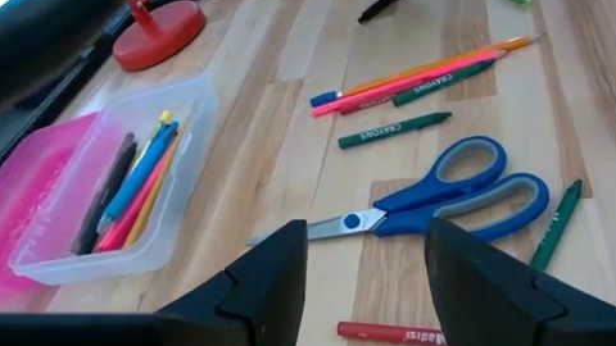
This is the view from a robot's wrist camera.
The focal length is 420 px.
Would the hand remain short of the scissors following a 3 inches forward move along its axis? Write 1 for yes and 0 for no.

1

How much further along its pointing direction must the tool tip go to reach the level of the red crayon located at x=399, y=335? Answer in inches. A rough figure will do. Say it as you would aloud.

Three inches

How far is the red crayon located at x=399, y=335 laterally from where the fingertips are? Answer in inches. A rough figure will do. Say it as you would aloud.

Right by one inch

In the approach direction, what's the distance between the fingertips and the blue pen located at x=131, y=186? Answer in inches. A rough figure will do. Say it as you would aloud.

Nine inches

The blue pen located at x=131, y=186 is on the left or the right of the end effector?

Left

Sideways adjustment for the scissors? Answer in inches. A rough figure will do. Say it as you would aloud.

Right by two inches

